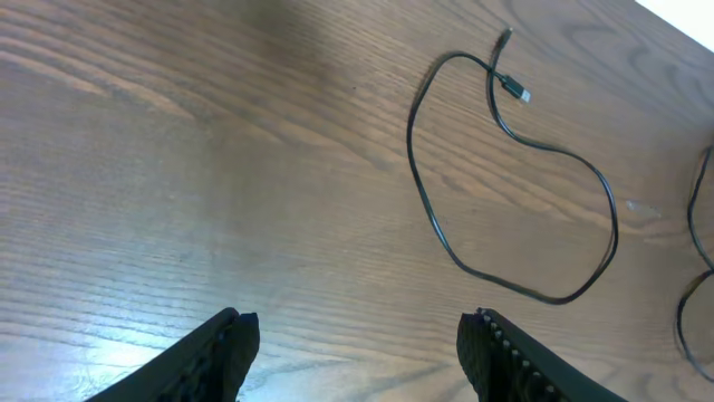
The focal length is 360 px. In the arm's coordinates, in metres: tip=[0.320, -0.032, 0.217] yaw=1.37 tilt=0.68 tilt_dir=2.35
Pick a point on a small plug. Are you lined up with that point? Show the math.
Small plug: pixel (523, 94)
Spot straight below the gripper: (247, 263)
Offset right in the image ≈ 0.309 m
Offset up in the image ≈ 0.192 m
Image right, in the arm's axes = (cos(yaw), sin(yaw)) = (cos(1.37), sin(1.37)) = (0.199, 0.980)
Image up, in the arm's axes = (-sin(yaw), cos(yaw)) = (-0.980, 0.199)
Move = offset right * image right + offset up * image up = 0.309 * (0.199, 0.980) + 0.192 * (-0.980, 0.199) = (-0.127, 0.341) m
New position = tip + move = (0.320, -0.032) + (-0.127, 0.341) = (0.193, 0.309) m
Distance to move = sqrt((-0.127)^2 + 0.341^2) = 0.364 m
Lined up (within 0.02 m)? 0.364 >= 0.02, so no
